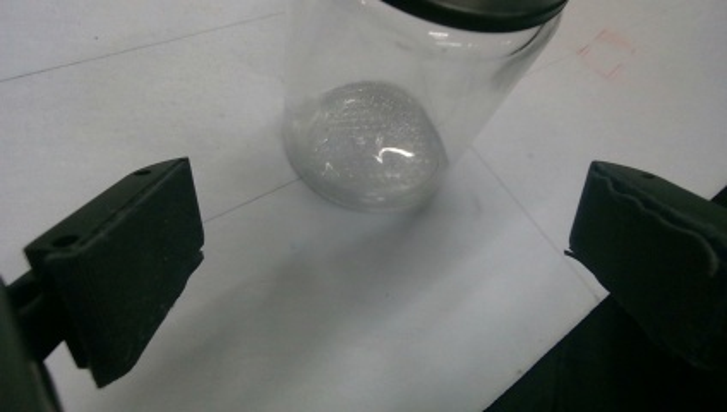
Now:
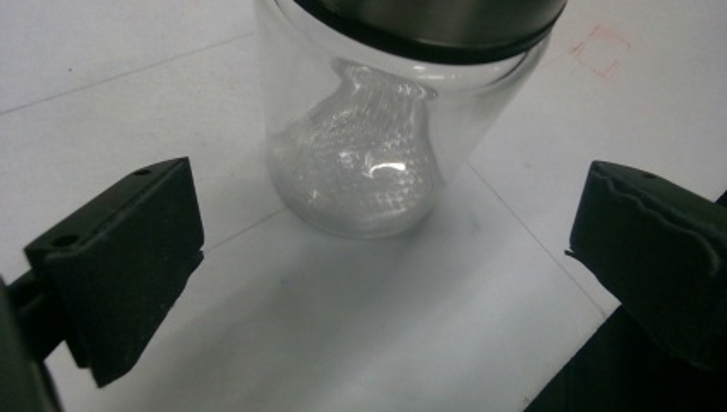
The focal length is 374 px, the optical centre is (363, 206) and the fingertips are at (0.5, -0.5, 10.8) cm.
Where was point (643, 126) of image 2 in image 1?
[643, 126]
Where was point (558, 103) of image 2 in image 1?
[562, 100]
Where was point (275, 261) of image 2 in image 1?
[286, 228]
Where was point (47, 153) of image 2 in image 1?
[72, 114]
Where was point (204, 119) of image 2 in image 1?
[224, 92]
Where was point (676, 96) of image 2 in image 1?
[676, 101]
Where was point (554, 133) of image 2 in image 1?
[557, 127]
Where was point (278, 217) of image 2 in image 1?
[291, 187]
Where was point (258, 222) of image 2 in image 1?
[271, 190]
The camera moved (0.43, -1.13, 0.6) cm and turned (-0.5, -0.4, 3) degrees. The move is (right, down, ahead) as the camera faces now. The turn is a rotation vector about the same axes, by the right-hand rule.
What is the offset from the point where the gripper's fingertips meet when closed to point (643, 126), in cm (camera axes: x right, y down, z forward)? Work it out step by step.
Match in image 1: (643, 126)
Lens distortion: small
With the camera's turn undone = (643, 126) rotated by (0.5, 0.4, -3) degrees = (643, 107)
Shift in y = 107 − 126 = -19 px
Pixels from centre = 107 − 206 = -99 px
Depth = (focal length × move down − pixels from centre × move ahead) ÷ shift = (374 × (-1.13) − (-99) × 0.6) ÷ (-19) = (-422.62 − (-59.4)) ÷ (-19) = -363.22 ÷ (-19) = 19.1 cm
Right of the camera ≈ 14.5 cm
Down from the camera ≈ -4.2 cm
From the fingertips = (right, down, depth) − fingertips = (14.5, -4.2, 19.1) − (0.5, -0.5, 10.8) = (14.0, -3.7, 8.3) cm
If I closed now, would that point be between the fingertips? no
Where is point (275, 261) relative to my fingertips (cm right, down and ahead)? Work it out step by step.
Match in image 1: (286, 228)
Lens distortion: small
With the camera's turn undone = (286, 228) rotated by (0.5, 0.4, -3) degrees = (290, 229)
Shift in y = 229 − 261 = -32 px
Pixels from centre = 229 − 206 = 23 px
Depth = (focal length × move down − pixels from centre × move ahead) ÷ shift = (374 × (-1.13) − 23 × 0.6) ÷ (-32) = (-422.62 − 13.8) ÷ (-32) = -436.42 ÷ (-32) = 13.6 cm
Right of the camera = (x − centre x) × depth ÷ focal length = (275 − 363) × 13.6 ÷ 374 = -3.2 cm
Down from the camera = (y − centre y) × depth ÷ focal length = (261 − 206) × 13.6 ÷ 374 = 2.0 cm
From the fingertips = (right, down, depth) − fingertips = (-3.2, 2.0, 13.6) − (0.5, -0.5, 10.8) = (-3.7, 2.5, 2.8) cm
If I closed now, would that point be between the fingertips? no
